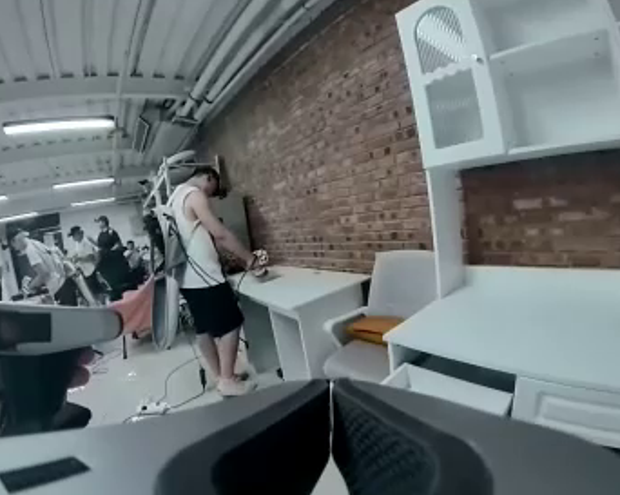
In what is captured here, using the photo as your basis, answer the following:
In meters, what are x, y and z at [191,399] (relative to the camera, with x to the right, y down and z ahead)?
(-0.884, 1.110, 1.796)

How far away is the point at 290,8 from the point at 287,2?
0.06 meters

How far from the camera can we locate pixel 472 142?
77.2cm

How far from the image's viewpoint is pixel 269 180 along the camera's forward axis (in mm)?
2427

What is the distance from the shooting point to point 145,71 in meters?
2.48

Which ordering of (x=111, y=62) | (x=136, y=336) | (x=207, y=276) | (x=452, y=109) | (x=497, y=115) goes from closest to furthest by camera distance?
(x=497, y=115) < (x=452, y=109) < (x=207, y=276) < (x=111, y=62) < (x=136, y=336)

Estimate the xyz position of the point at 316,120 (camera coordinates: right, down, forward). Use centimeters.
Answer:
(3.5, -88.9, 181.2)

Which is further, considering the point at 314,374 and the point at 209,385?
the point at 209,385

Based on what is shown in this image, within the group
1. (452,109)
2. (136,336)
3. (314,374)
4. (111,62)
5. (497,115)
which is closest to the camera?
(497,115)

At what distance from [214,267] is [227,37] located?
1.67 meters

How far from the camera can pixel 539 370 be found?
44.8 centimetres

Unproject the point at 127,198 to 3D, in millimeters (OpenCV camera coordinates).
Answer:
(-3636, -960, 4932)

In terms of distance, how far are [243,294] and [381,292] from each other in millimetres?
850

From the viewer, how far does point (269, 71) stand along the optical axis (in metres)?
2.16

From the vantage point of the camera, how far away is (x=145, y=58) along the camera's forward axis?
2260 millimetres

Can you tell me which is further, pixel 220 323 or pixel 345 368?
pixel 220 323

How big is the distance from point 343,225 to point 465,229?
2.645 ft

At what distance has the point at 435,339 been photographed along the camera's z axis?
697mm

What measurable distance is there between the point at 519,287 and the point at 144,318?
3324mm

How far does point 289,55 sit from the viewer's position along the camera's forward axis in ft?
6.30

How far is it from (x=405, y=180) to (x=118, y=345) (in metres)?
3.59

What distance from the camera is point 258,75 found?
7.570 ft

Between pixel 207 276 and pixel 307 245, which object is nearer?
pixel 207 276
